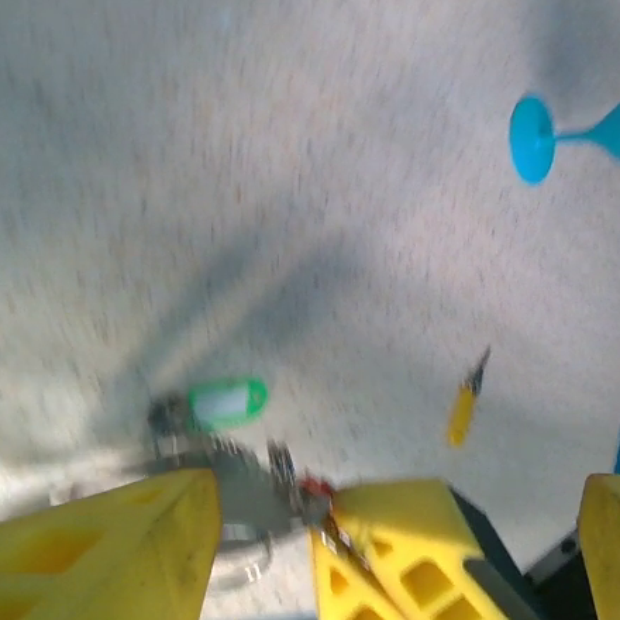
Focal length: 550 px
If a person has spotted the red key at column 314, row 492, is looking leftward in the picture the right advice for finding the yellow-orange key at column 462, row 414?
no

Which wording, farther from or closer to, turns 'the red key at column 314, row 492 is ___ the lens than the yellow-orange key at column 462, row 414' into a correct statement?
closer to

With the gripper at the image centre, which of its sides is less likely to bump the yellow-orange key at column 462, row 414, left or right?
left

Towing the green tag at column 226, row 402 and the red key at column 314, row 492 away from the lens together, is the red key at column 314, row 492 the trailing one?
yes

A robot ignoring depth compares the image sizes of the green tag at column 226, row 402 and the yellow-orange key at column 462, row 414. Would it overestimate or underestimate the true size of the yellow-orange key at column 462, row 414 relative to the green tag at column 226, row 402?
underestimate

